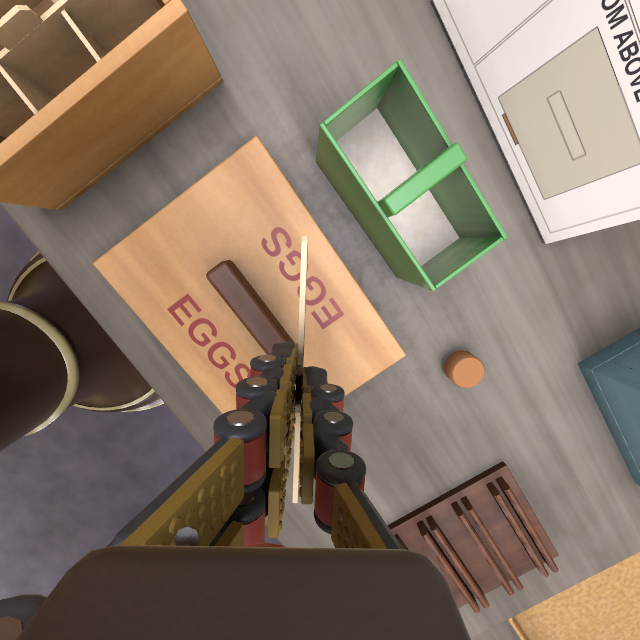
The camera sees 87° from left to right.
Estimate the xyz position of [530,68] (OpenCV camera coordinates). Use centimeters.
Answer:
(15.0, -18.0, 24.1)

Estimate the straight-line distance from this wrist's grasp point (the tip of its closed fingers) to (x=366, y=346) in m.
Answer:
0.154

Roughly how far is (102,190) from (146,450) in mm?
1156

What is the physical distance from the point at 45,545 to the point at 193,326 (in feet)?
5.161

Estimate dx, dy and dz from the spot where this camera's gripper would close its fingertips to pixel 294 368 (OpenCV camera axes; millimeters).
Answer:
(-1, -15, -9)

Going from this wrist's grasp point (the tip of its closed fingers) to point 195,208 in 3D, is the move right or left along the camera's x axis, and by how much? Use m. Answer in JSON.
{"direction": "left", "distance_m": 0.091}

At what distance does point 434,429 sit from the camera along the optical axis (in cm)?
34.7

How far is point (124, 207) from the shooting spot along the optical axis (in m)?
0.288

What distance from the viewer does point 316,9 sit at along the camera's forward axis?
0.262m

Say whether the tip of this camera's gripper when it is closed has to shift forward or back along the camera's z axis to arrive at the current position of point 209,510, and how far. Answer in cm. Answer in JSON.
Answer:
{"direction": "back", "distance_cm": 8.9}

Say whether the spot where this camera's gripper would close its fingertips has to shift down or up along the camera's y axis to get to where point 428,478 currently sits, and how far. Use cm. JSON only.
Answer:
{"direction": "down", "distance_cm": 13.2}

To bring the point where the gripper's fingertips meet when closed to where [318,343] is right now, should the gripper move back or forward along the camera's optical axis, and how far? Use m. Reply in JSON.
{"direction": "forward", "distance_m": 0.142}

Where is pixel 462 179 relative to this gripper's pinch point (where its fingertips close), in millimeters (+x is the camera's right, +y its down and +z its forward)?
(100, -126, 48)

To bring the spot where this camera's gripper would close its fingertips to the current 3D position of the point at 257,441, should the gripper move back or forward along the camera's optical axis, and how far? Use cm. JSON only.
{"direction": "back", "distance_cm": 7.2}

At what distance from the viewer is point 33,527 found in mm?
1245

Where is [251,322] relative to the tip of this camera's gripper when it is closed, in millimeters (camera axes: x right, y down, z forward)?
(-45, -35, 111)

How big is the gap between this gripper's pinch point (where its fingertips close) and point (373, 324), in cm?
15.5

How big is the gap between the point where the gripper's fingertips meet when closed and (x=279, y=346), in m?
0.026

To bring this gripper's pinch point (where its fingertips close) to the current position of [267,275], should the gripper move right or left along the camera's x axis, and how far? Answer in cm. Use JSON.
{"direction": "left", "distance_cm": 3.5}

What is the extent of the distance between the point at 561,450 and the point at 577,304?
0.518 ft
